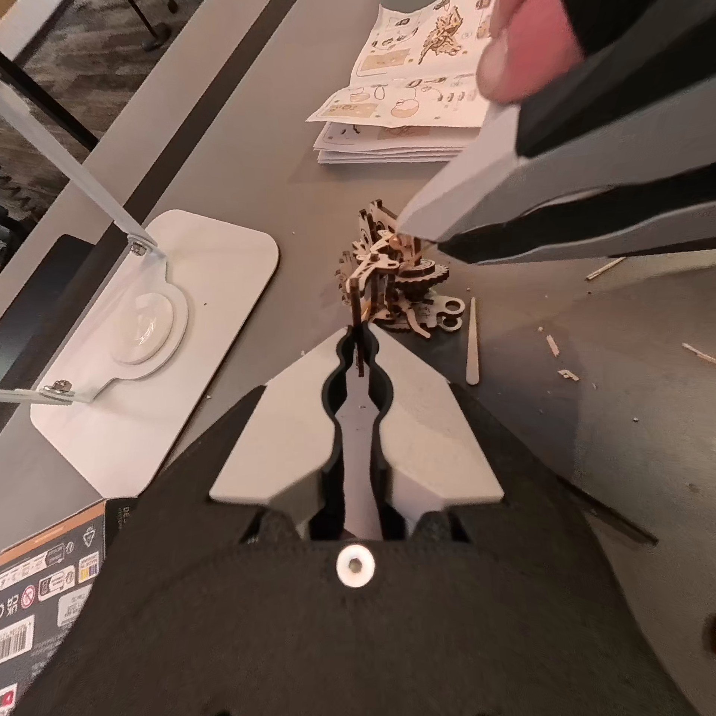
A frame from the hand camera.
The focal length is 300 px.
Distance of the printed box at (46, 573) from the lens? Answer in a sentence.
I'd say 7.1 in.
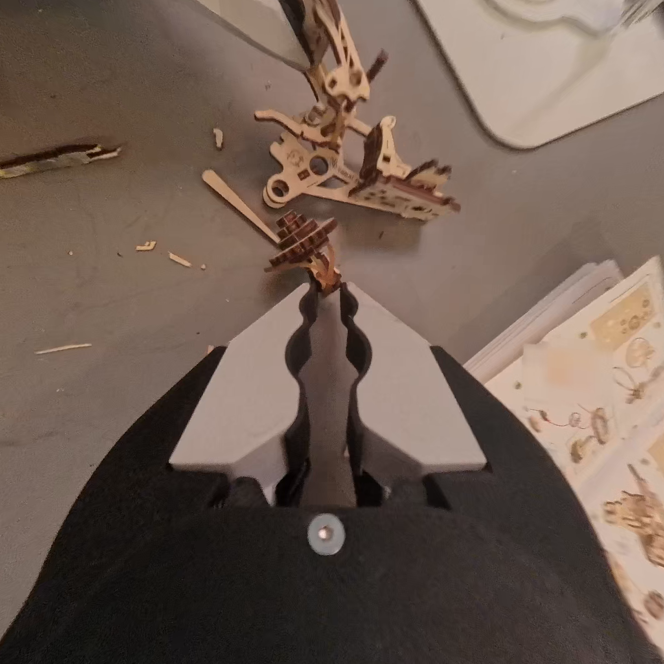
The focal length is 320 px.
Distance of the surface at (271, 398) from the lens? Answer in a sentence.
I'd say 3.1 in.
